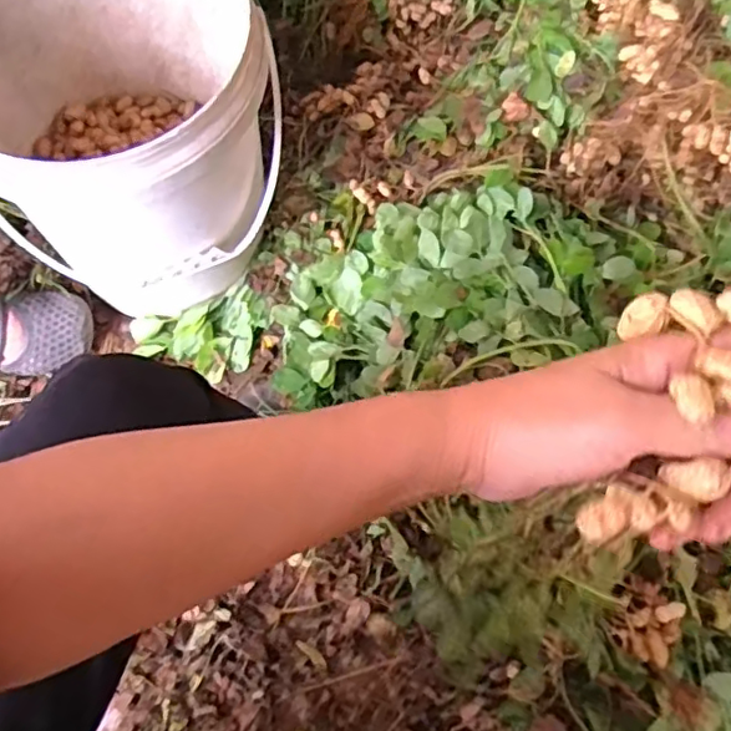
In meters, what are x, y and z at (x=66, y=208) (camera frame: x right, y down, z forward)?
(-0.323, -0.169, 0.736)

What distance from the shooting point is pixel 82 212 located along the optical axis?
73.4 cm

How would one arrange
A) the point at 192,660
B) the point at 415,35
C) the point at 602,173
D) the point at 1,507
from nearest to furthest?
1. the point at 1,507
2. the point at 192,660
3. the point at 602,173
4. the point at 415,35

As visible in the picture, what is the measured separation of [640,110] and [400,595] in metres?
0.600

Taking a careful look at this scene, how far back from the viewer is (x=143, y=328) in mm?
869

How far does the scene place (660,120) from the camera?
80.3 centimetres

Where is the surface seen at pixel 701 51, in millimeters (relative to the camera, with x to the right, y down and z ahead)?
(360, -338, 765)

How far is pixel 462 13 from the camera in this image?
0.899 m

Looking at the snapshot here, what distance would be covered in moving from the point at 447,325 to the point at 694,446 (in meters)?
0.485

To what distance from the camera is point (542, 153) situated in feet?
2.737

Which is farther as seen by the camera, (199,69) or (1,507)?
(199,69)

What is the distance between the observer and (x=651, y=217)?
836 millimetres

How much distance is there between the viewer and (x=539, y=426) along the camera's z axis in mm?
273

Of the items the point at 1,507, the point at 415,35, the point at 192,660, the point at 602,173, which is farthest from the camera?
the point at 415,35

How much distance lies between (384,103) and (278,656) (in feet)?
2.176

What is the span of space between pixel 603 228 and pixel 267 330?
1.315 ft

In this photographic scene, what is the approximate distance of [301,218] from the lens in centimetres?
86.9

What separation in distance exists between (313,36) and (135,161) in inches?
20.85

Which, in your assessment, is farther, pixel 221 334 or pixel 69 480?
pixel 221 334

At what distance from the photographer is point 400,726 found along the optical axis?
73.7 cm

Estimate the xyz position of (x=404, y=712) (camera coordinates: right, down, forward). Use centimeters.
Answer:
(3.8, 35.1, 74.0)

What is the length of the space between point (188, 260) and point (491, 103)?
420 millimetres

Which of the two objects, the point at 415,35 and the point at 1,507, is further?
the point at 415,35
